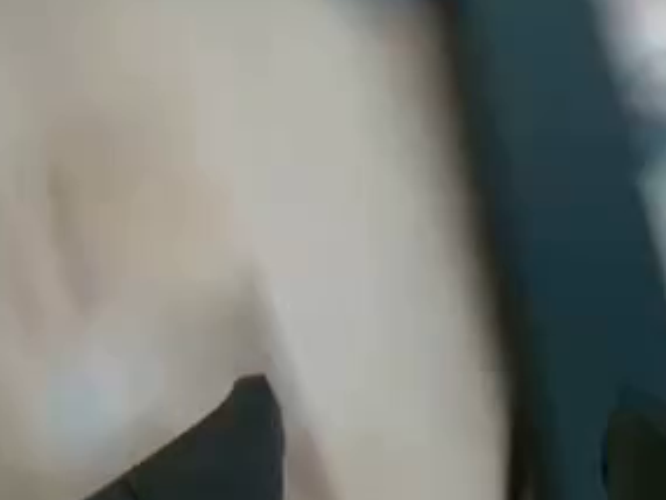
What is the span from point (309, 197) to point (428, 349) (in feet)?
0.120

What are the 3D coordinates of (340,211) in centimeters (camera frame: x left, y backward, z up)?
(-0.2, -14.6, 0.7)

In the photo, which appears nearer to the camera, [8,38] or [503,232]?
[8,38]

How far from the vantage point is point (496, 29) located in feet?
0.579

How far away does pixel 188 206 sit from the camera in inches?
5.30

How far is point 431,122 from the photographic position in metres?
0.161

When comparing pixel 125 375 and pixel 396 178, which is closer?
pixel 125 375

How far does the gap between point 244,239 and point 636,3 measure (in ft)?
0.437

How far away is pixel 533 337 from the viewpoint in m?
0.153

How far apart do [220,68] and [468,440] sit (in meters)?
0.084

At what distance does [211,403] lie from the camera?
0.125 m

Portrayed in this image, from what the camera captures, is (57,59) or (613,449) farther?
(57,59)

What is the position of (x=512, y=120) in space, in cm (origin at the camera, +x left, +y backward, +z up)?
(-4.0, -16.9, 2.9)

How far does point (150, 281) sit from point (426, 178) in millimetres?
60

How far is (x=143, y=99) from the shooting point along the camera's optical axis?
138 millimetres

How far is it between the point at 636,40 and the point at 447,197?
8.2cm

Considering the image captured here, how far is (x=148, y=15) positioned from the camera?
0.472ft

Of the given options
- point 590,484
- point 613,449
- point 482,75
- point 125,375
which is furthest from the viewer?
point 482,75

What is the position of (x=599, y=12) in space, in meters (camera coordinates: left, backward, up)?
(-0.069, -0.193, 0.061)

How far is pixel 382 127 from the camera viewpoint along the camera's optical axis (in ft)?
0.511

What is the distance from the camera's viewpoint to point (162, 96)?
139mm

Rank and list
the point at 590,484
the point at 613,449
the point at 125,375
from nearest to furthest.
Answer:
the point at 613,449
the point at 125,375
the point at 590,484

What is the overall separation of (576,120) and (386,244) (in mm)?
63
